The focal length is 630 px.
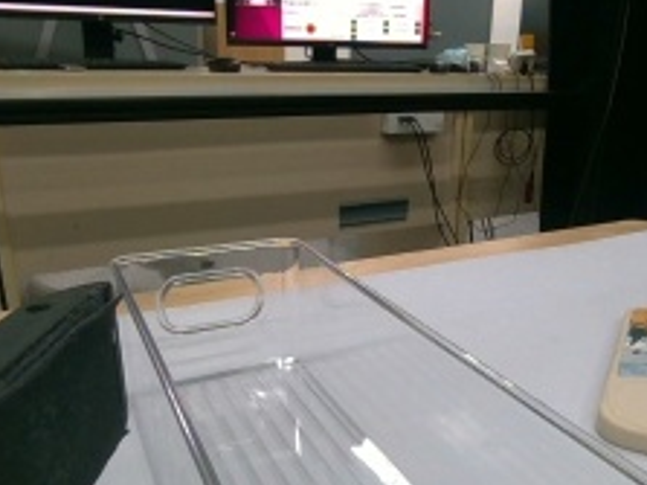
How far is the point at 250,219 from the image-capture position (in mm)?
1587

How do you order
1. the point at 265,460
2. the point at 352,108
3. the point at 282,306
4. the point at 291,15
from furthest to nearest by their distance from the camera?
1. the point at 291,15
2. the point at 352,108
3. the point at 282,306
4. the point at 265,460

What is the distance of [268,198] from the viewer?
1.589m

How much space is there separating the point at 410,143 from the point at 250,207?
18.51 inches

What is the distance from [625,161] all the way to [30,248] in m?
1.425

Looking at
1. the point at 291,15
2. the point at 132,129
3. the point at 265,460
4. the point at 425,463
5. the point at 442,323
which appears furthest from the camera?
the point at 291,15

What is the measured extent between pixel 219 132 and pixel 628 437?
1313 millimetres

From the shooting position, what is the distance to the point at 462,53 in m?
1.996

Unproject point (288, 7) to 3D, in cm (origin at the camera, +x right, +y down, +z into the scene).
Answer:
(-9.7, -67.5, 183.4)

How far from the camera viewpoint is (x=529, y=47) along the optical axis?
6.379 ft

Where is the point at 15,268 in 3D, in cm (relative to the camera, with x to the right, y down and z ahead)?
(-66.4, 5.8, 139.4)

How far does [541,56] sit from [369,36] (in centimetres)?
52.9

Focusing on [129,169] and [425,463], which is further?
[129,169]

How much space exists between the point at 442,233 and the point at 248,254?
1560mm

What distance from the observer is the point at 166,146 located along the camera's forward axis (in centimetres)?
144.8

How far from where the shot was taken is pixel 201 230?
5.056ft

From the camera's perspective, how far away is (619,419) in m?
0.283

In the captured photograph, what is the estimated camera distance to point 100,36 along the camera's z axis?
1789mm

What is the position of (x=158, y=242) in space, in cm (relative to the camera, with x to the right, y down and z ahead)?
(-38.8, 0.1, 150.9)

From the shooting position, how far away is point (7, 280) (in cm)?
138.7

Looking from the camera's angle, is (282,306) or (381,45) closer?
(282,306)

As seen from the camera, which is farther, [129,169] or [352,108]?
[129,169]

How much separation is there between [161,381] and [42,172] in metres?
1.298
